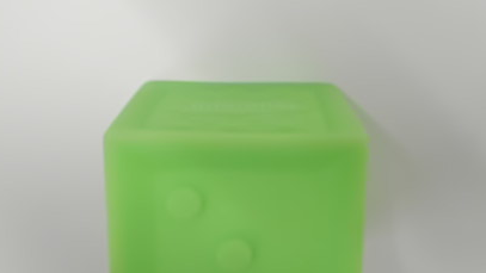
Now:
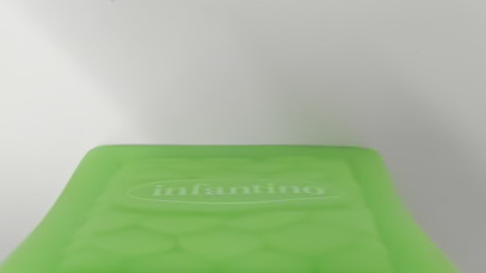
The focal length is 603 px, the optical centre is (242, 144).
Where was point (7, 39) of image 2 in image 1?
[92, 11]
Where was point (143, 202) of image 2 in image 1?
[184, 105]
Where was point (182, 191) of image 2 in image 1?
[208, 106]
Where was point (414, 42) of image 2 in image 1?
[354, 13]
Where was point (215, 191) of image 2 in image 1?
[226, 101]
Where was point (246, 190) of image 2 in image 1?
[245, 100]
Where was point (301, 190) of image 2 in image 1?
[279, 101]
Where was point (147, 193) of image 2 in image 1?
[185, 101]
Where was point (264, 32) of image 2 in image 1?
[257, 6]
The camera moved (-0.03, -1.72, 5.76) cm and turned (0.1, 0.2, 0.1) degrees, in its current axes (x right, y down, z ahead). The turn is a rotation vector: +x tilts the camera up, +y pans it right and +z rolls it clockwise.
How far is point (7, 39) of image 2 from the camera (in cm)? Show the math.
Same point in image 1: (92, 11)
Lens distortion: small
Without the rotation = (92, 11) rotated by (-0.1, -0.2, -0.1) degrees = (90, 12)
Parallax in x = 90 - 7 = 83 px
Pixels from centre = 90 - 242 = -152 px
Depth = (focal length · move right - pixels from centre · move ahead) / parallax = (603 · (-0.03) - (-152) · 5.76) / 83 = (-18.09 - (-875.52)) / 83 = 857.43 / 83 = 10.3 cm
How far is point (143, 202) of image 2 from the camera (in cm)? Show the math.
Same point in image 1: (184, 105)
Lens distortion: small
Without the rotation = (184, 105) rotated by (-0.1, -0.2, -0.1) degrees = (182, 106)
Parallax in y = 106 - 202 = -96 px
Pixels from centre = 106 - 144 = -38 px
Depth = (focal length · move down - pixels from centre · move ahead) / parallax = (603 · (-1.72) - (-38) · 5.76) / (-96) = (-1037.16 - (-218.88)) / (-96) = -818.28 / (-96) = 8.5 cm
